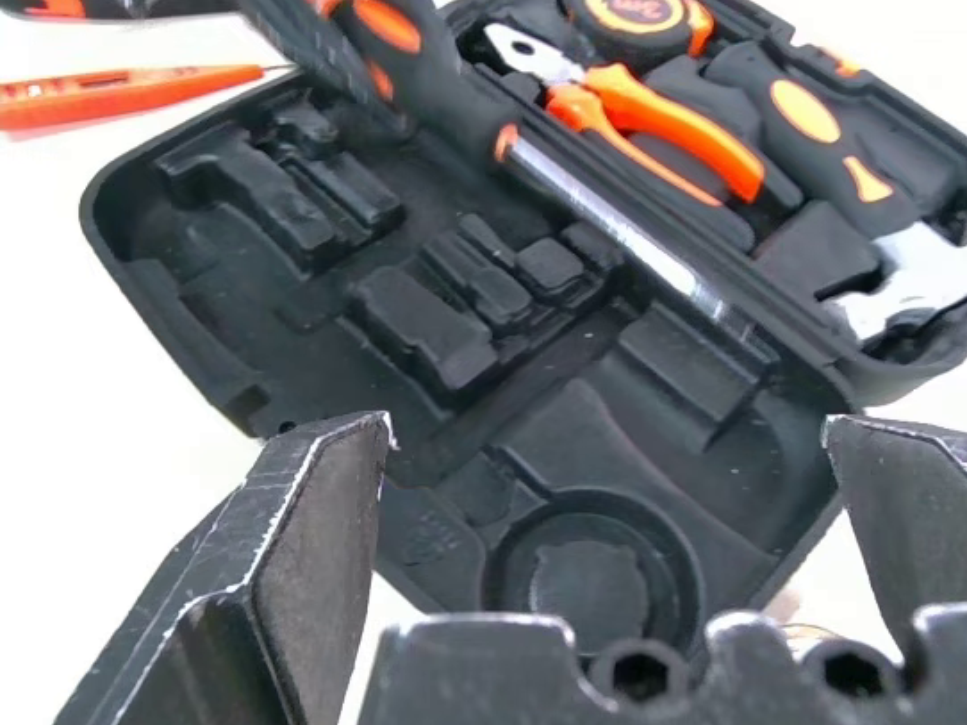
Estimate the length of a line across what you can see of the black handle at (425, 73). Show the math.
Physical size ≈ 2.7 cm
Edges: (390, 101), (455, 50)
Size in pixels = √((455 − 390)² + (101 − 50)²) = 83 px
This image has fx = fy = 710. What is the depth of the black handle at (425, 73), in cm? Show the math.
Distance from the camera = focal length × physical size / size in pixels = 710 × 2.7 / 83 = 23.1 cm
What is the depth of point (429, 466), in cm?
20.6
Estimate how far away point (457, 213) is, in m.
0.26
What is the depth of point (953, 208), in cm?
28.3
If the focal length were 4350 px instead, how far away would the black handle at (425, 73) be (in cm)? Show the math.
Distance from the camera = focal length × physical size / size in pixels = 4350 × 2.7 / 83 = 141.5 cm
